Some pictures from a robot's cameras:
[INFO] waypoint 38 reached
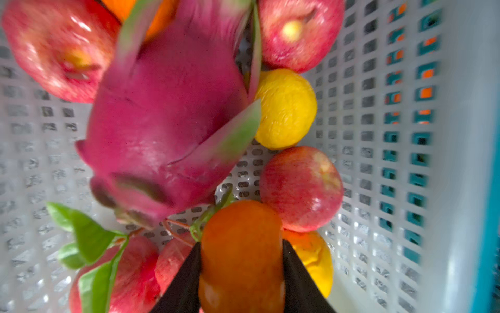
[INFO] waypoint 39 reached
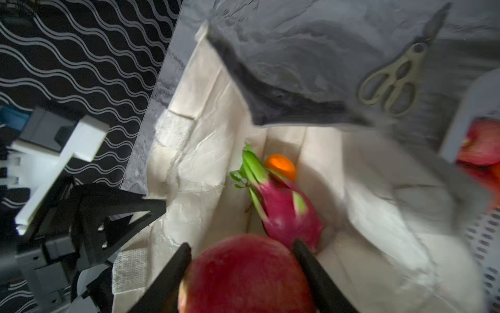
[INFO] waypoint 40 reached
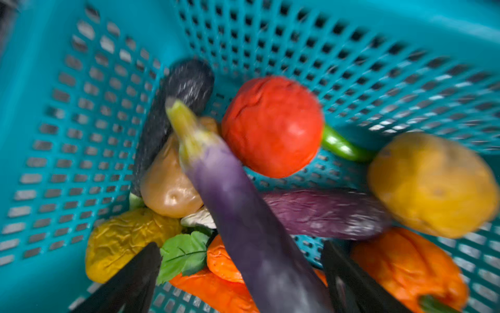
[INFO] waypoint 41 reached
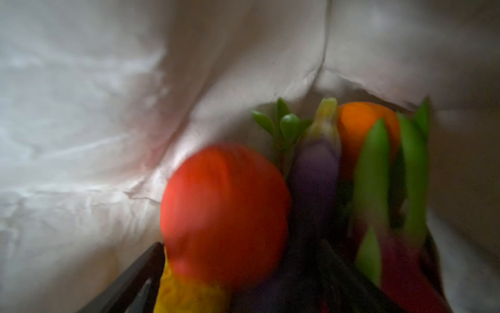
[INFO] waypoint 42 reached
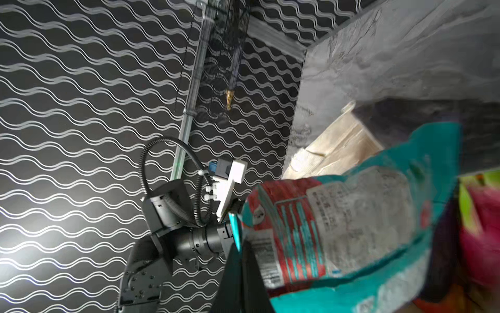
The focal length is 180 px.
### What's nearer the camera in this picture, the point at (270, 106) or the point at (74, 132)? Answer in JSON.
{"estimate": "point at (74, 132)"}

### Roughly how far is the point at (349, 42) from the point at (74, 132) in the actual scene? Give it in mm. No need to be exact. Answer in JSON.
{"estimate_mm": 801}

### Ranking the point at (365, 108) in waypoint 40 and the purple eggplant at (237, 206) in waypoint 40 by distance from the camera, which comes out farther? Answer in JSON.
{"estimate": "point at (365, 108) in waypoint 40"}

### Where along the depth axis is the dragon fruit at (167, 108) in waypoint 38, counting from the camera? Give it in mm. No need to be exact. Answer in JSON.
{"estimate_mm": 73}

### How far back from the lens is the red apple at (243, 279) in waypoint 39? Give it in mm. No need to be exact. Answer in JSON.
{"estimate_mm": 64}

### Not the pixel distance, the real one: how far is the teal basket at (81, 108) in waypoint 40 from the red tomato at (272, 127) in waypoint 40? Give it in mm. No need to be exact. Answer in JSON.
{"estimate_mm": 133}

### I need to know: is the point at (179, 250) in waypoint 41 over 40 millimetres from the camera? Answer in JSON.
{"estimate": true}

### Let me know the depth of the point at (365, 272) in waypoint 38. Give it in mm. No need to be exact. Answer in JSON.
{"estimate_mm": 127}

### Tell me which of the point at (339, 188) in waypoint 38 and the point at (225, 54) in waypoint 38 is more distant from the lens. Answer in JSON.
{"estimate": "point at (339, 188) in waypoint 38"}

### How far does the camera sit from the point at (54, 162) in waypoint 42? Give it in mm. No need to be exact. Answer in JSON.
{"estimate_mm": 452}

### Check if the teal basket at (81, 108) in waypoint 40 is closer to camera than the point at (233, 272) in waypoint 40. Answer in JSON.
{"estimate": true}

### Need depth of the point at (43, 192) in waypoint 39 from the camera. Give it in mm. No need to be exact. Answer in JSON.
{"estimate_mm": 136}

